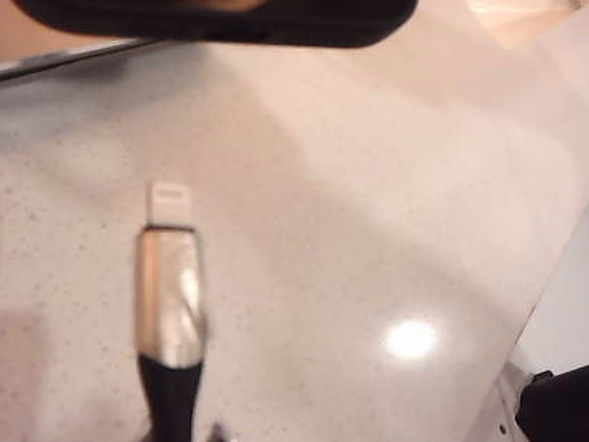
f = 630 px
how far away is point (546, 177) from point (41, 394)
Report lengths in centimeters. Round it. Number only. 40
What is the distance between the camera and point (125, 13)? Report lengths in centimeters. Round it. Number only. 10
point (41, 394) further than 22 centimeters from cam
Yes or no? No
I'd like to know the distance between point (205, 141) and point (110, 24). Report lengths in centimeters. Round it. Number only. 15
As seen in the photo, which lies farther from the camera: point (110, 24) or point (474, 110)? point (474, 110)
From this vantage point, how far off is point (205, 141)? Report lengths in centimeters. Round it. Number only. 25
